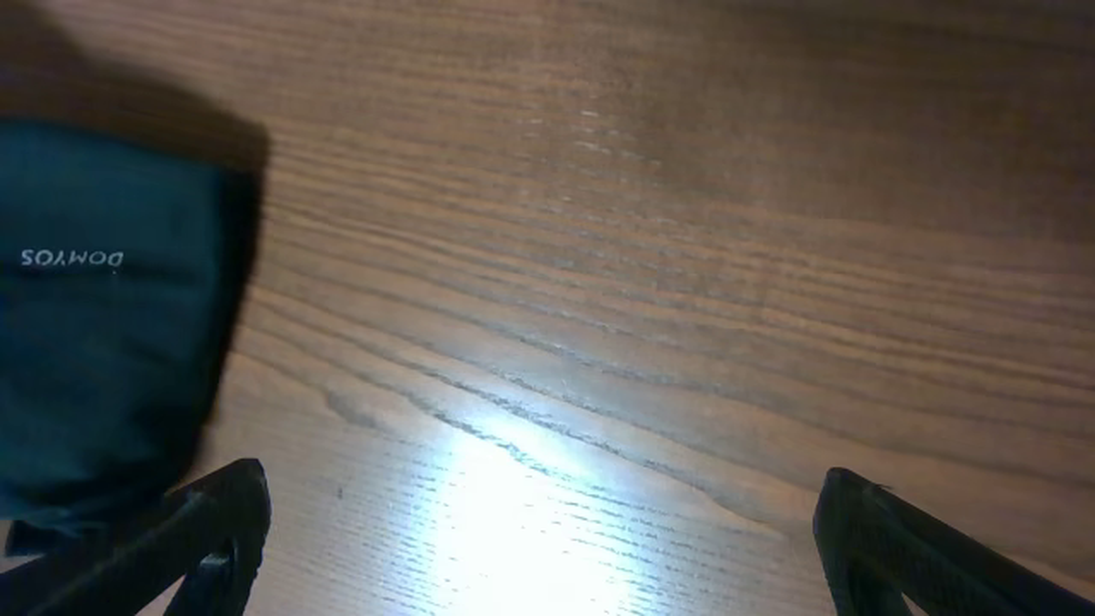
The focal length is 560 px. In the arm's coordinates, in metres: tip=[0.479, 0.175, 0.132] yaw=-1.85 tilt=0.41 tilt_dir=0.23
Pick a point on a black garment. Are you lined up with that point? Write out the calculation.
Black garment: pixel (127, 219)
Where the gripper would land: (613, 365)
Offset right in the image ≈ -0.216 m
Offset up in the image ≈ 0.061 m
Image right, in the arm's axes = (cos(yaw), sin(yaw)) = (cos(-1.85), sin(-1.85)) = (-0.276, -0.961)
Image up, in the arm's axes = (-sin(yaw), cos(yaw)) = (0.961, -0.276)
Move = offset right * image right + offset up * image up = -0.216 * (-0.276, -0.961) + 0.061 * (0.961, -0.276) = (0.118, 0.191) m
New position = tip + move = (0.479, 0.175) + (0.118, 0.191) = (0.597, 0.366) m
Distance to move = sqrt(0.118^2 + 0.191^2) = 0.225 m
Lined up (within 0.02 m)? 0.225 >= 0.02, so no
